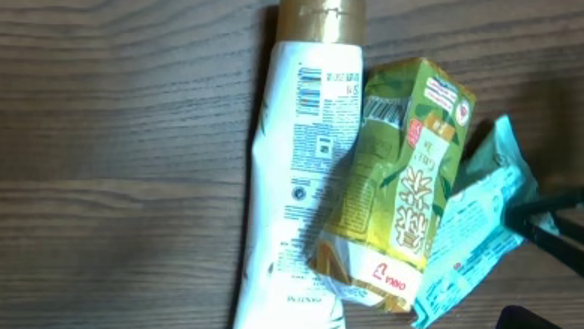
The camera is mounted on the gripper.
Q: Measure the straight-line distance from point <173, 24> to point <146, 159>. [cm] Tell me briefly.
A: Somewhere around 8.0cm.
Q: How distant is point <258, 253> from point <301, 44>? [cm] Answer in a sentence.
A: It comes to 11.9cm.
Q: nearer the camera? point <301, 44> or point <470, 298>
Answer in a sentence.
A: Point <301, 44> is nearer the lens.
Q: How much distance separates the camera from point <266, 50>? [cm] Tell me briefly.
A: Roughly 29.2cm.
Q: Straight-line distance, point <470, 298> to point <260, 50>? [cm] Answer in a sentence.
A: They're about 21.9cm apart.
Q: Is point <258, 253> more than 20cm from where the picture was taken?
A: Yep
